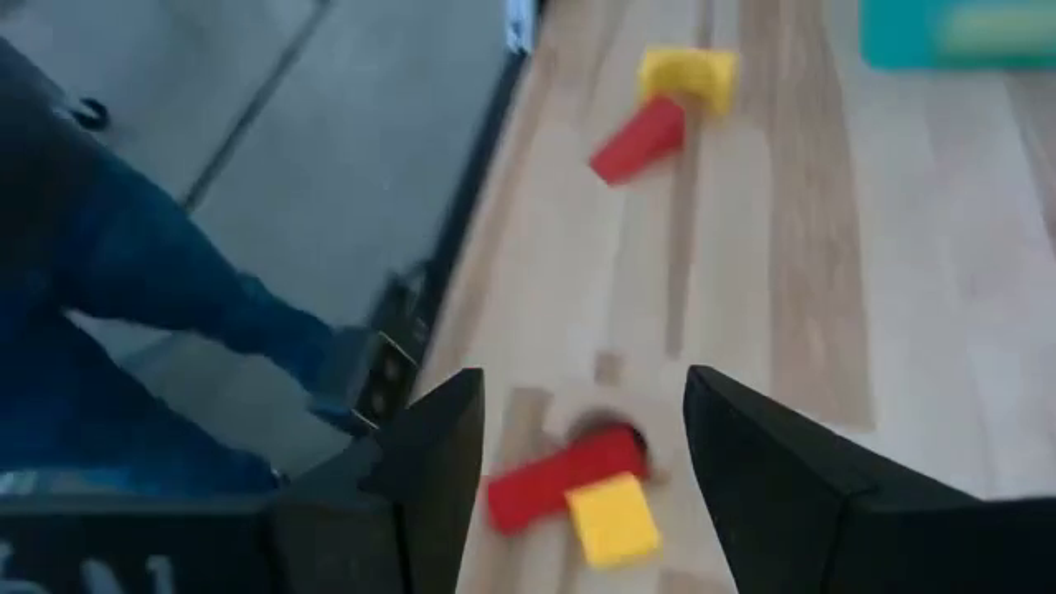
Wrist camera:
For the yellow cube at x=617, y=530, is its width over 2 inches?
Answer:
No.
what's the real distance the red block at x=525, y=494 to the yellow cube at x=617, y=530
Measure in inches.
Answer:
2 inches.
